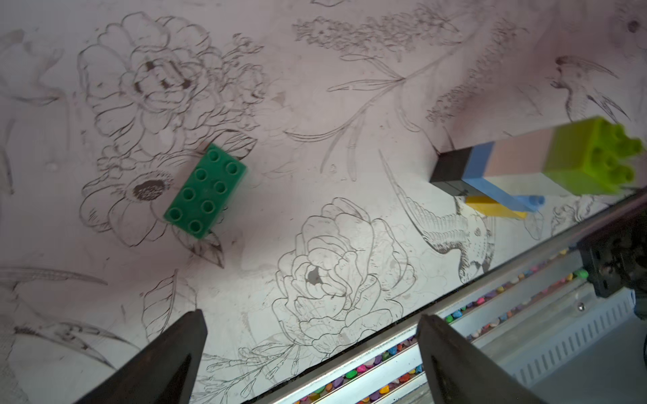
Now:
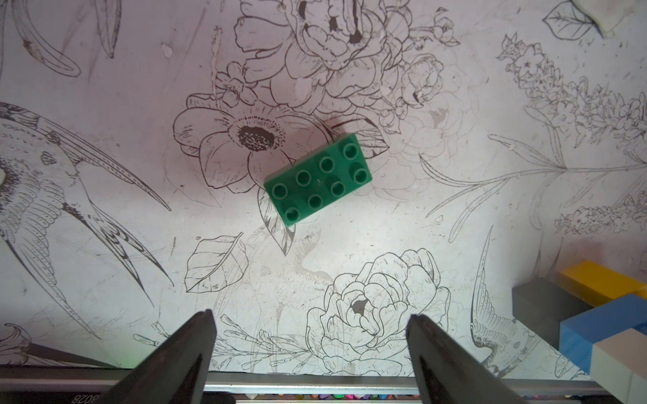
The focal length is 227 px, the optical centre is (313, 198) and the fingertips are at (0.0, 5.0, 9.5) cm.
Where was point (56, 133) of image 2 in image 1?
out of view
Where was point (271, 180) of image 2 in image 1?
[167, 210]
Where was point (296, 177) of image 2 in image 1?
[182, 196]
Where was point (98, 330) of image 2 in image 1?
out of view
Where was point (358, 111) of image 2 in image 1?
[217, 128]
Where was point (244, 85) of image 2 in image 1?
[121, 158]
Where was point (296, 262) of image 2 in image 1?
[235, 268]
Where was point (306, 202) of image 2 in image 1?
[201, 211]
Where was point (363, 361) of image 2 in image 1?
[351, 325]
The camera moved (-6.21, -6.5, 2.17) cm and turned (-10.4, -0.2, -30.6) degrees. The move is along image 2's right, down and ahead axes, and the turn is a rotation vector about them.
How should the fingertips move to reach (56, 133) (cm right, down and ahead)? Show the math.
Match in image 1: out of view, so can't triangulate
Depth ≈ 13.3 cm
Right of the camera ≈ -15.1 cm
Down from the camera ≈ -3.6 cm
From the fingertips = (right, down, depth) - fingertips = (-15.1, -3.6, 13.3) - (0.0, 5.0, 9.5) = (-15.1, -8.6, 3.8) cm
Between the fingers? no
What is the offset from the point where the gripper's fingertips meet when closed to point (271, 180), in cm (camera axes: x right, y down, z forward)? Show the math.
Match in image 1: (167, 210)
Lens distortion: small
Corrected for the turn = (167, 210) rotated by (10.4, 0.2, 30.6) degrees = (188, 92)
Shift in y = 92 - 180 = -88 px
Pixels from centre = 92 - 198 = -106 px
Depth = (focal length · move down - pixels from centre · move ahead) / shift = (227 · (-6.5) - (-106) · 2.17) / (-88) = (-1475.5 - (-230.02)) / (-88) = -1245.48 / (-88) = 14.2 cm
Right of the camera = (x - centre x) · depth / focal length = (271 - 313) · 14.2 / 227 = -2.6 cm
Down from the camera = (y - centre y) · depth / focal length = (180 - 198) · 14.2 / 227 = -1.1 cm
From the fingertips = (right, down, depth) - fingertips = (-2.6, -1.1, 14.2) - (0.0, 5.0, 9.5) = (-2.6, -6.1, 4.7) cm
Between the fingers? no
